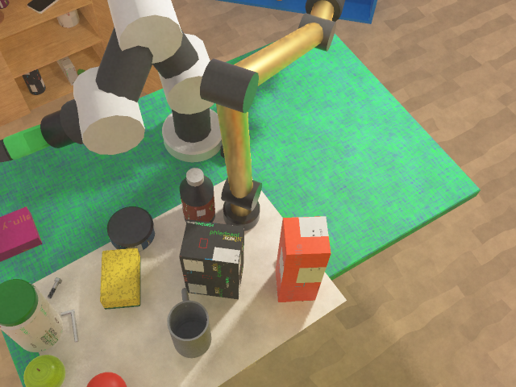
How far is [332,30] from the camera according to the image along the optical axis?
99.9 cm

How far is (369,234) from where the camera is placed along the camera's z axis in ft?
3.551

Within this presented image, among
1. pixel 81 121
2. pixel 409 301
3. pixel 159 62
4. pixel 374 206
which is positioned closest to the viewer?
pixel 81 121

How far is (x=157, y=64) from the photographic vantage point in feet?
3.084

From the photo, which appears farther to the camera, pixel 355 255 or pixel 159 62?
pixel 355 255

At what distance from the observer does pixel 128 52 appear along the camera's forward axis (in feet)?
2.822

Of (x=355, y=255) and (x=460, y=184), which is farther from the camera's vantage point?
(x=460, y=184)

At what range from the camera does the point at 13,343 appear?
0.954 m

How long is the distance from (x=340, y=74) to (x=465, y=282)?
0.973 metres

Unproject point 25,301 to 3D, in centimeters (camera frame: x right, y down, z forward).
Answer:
(-34.7, 16.2, 83.8)

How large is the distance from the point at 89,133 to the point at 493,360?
1474mm

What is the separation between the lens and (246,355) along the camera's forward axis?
954 millimetres

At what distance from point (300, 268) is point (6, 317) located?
44.3cm

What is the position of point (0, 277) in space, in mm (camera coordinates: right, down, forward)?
(-465, 152, 1014)

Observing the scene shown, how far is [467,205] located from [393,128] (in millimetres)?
971

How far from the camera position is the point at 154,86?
2.193 m

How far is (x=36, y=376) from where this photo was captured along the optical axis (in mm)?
872
